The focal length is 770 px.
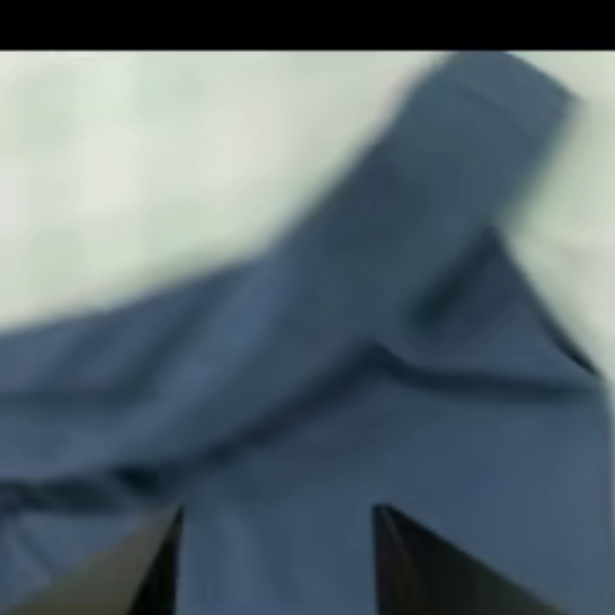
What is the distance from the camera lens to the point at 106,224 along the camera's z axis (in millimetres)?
386

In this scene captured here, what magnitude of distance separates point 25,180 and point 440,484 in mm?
267

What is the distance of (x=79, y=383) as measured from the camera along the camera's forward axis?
389 mm

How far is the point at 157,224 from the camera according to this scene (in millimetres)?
370

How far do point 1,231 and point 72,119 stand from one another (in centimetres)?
7.9

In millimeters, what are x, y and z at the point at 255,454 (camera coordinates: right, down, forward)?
(-24, 67, 347)

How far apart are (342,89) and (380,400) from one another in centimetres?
12.6

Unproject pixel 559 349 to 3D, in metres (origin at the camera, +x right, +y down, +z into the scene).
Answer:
(0.090, 0.015, 0.283)

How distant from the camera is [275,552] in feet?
1.13

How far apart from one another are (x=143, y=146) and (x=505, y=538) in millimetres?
238

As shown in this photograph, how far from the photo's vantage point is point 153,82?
0.37 m

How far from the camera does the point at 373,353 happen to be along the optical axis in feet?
1.04

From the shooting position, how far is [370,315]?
1.038 feet

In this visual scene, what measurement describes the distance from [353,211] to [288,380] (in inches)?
2.97

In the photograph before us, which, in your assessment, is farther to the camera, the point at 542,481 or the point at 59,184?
the point at 59,184

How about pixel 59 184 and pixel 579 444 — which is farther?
pixel 59 184

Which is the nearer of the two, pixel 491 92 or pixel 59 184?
pixel 491 92

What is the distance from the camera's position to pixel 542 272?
0.937 ft

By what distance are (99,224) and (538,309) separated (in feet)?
0.71

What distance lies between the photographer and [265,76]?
13.26 inches

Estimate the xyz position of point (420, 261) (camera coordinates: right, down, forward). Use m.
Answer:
(0.044, -0.018, 0.306)
